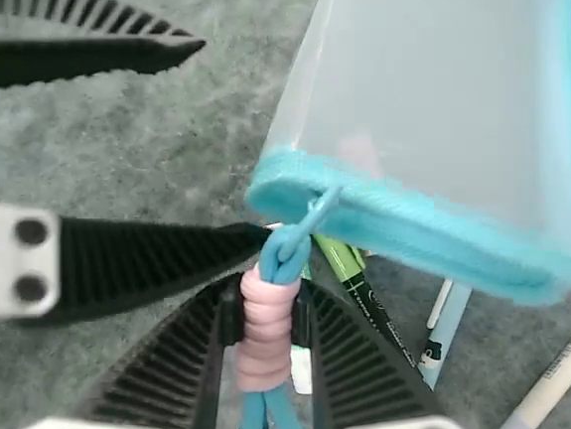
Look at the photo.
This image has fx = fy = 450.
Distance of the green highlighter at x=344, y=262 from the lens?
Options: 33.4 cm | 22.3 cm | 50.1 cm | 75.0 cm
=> 22.3 cm
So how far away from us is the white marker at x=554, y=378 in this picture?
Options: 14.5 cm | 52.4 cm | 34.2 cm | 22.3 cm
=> 22.3 cm
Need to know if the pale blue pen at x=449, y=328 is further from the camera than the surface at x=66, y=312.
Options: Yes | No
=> Yes
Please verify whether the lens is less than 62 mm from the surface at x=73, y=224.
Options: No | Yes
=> No
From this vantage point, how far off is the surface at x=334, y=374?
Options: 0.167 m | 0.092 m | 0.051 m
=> 0.092 m
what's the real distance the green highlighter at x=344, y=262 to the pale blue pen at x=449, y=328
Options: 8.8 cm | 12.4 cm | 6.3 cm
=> 6.3 cm
